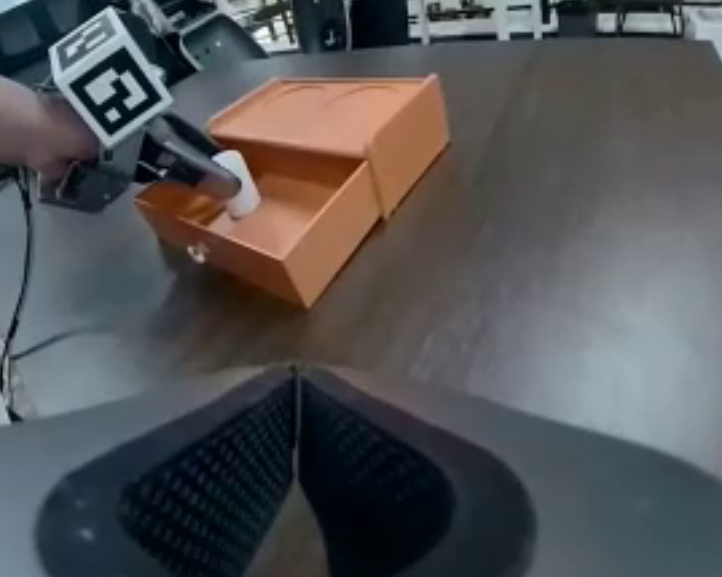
Is the box seen at 339,135 nearer to the point the photo was taken from than the spot at 38,71? Yes or no?
Yes
distance from camera to the spot at 205,73 in inches? Answer in a sentence.
From the viewpoint of this photo, the spot at 205,73 is 39 inches away.
Can you see whether the spot at 328,132 or the spot at 355,68 is farther from the camera? Answer in a sentence.
Seen from the camera, of the spot at 328,132 and the spot at 355,68 the further one is the spot at 355,68.
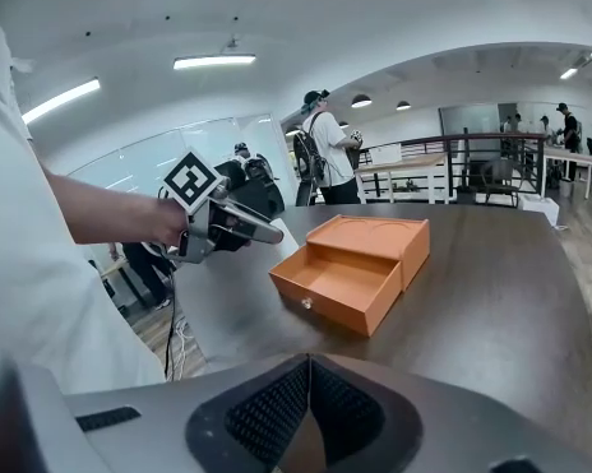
Is the spot at 153,327 nearer to the point the photo was taken from than the small knob seen at 308,302? Yes or no?
No
distance from camera to the spot at 468,221 in inches? Answer in a sentence.
From the viewpoint of this photo, the spot at 468,221 is 17 inches away.
Can you see whether the spot at 188,184 or the spot at 461,189 is farther from the camera? Answer in a sentence.
Seen from the camera, of the spot at 188,184 and the spot at 461,189 the further one is the spot at 461,189.
